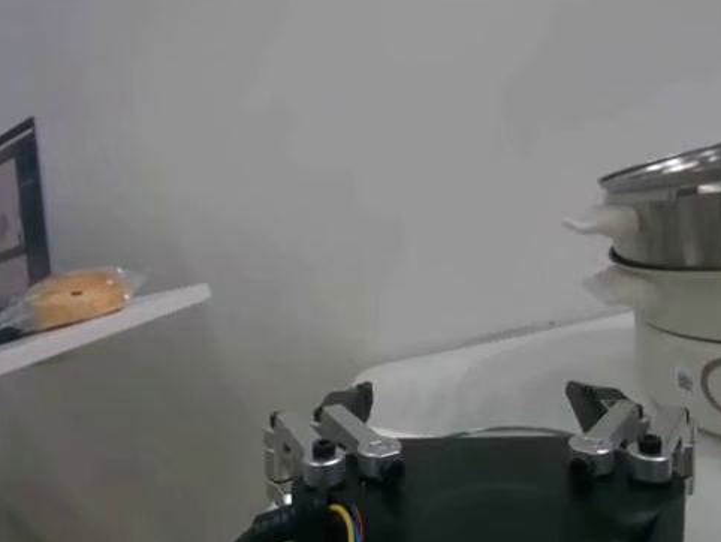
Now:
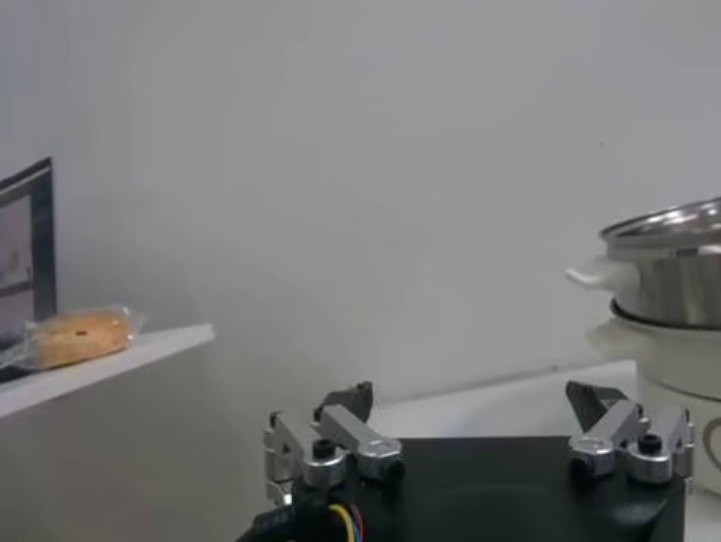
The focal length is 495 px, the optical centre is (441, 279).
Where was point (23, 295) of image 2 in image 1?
[16, 261]
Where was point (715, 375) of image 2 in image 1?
[713, 316]
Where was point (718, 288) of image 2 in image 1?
[717, 227]
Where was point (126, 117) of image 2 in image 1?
[109, 77]
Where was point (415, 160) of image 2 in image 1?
[408, 116]
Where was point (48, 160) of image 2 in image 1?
[31, 121]
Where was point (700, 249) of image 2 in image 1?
[700, 188]
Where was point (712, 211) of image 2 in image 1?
[713, 158]
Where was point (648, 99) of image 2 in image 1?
[647, 45]
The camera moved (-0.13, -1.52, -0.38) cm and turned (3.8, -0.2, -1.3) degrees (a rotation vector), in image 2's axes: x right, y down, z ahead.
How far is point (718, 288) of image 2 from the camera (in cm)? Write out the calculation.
In image 1: (717, 227)
Lens distortion: small
Corrected for the turn = (717, 227) rotated by (-3.8, 0.2, 1.3) degrees = (719, 266)
Parallax in y = 266 - 288 = -22 px
Pixels from centre = 266 - 279 = -13 px
Depth = (focal length · move down - pixels from centre · move ahead) / parallax = (495 · (-1.52) - (-13) · (-0.38)) / (-22) = (-752.4 - 4.94) / (-22) = -757.34 / (-22) = 34.4 cm
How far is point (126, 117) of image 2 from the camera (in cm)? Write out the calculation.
In image 1: (109, 77)
Lens distortion: small
Corrected for the turn = (109, 77) rotated by (-3.8, 0.2, 1.3) degrees = (124, 108)
Parallax in y = 108 - 117 = -9 px, too small to triangulate
Estimated depth ≈ 84.9 cm
